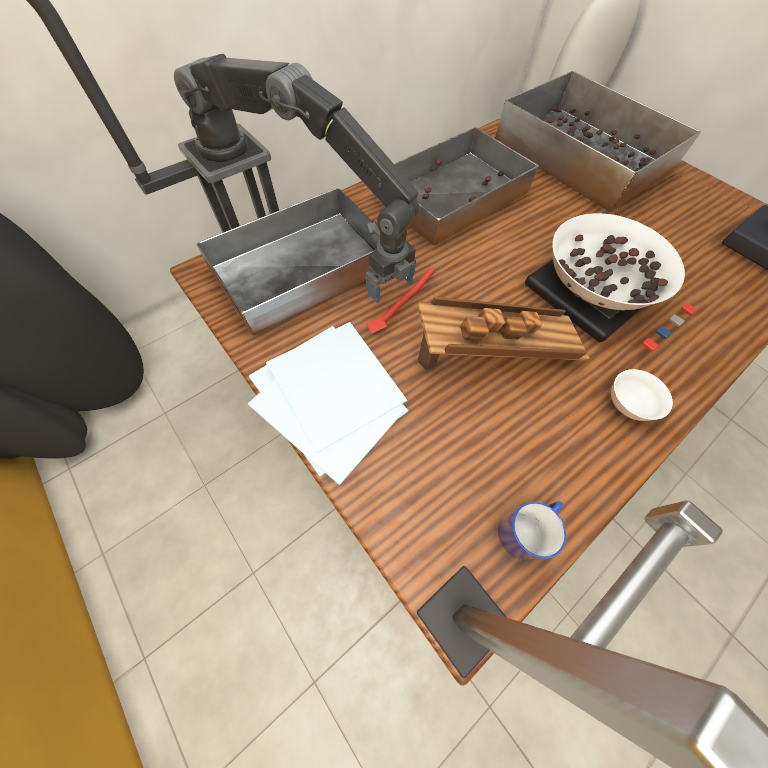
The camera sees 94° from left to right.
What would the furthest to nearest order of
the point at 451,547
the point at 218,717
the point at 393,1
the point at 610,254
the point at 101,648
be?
the point at 393,1 > the point at 101,648 > the point at 218,717 > the point at 610,254 > the point at 451,547

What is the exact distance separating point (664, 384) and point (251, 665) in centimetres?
145.6

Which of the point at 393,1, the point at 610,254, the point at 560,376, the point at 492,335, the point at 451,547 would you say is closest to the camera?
the point at 451,547

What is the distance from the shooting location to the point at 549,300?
37.56 inches

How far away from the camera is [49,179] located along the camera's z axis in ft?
4.12

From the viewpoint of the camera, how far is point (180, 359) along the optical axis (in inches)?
67.62

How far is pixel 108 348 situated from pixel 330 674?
1.40 meters

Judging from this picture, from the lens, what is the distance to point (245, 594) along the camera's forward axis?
1.27 metres

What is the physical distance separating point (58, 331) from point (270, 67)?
42.18 inches

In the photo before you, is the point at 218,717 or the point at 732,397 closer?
the point at 218,717

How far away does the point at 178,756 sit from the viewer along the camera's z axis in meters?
1.07

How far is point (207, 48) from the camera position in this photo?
127.6 cm

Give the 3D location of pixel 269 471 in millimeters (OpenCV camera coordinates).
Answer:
(-472, 361, 1474)

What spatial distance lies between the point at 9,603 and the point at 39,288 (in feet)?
2.97

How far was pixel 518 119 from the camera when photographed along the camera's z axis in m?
1.23

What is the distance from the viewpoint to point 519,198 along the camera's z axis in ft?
3.88

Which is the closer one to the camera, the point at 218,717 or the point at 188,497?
the point at 218,717

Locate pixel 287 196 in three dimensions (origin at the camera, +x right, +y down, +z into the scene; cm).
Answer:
(-51.0, -99.0, 188.8)

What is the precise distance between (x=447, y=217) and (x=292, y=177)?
1.21m

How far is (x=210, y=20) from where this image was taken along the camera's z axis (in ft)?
4.03

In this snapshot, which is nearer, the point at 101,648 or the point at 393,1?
the point at 101,648

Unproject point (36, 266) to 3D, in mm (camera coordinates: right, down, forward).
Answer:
(-1044, -353, 1074)

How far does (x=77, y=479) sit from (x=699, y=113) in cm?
336.1
